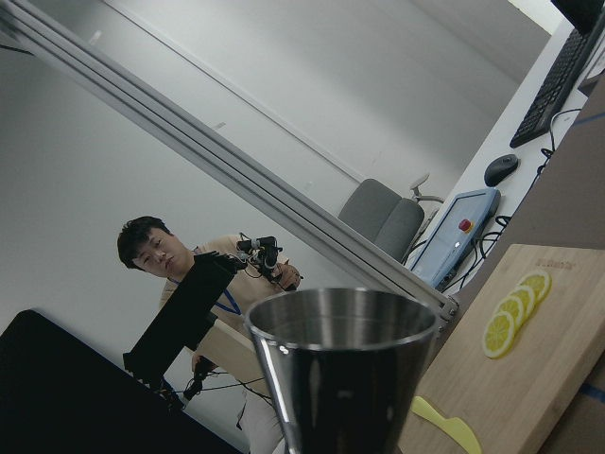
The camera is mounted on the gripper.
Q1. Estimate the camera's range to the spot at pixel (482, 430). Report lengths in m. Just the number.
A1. 0.471

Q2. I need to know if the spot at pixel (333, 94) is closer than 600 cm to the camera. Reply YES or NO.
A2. YES

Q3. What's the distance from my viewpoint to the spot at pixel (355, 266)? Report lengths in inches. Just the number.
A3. 27.1

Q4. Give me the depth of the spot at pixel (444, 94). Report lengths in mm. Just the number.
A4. 2794

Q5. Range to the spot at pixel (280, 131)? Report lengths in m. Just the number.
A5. 2.657

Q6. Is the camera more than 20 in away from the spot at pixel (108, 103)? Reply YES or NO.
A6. YES

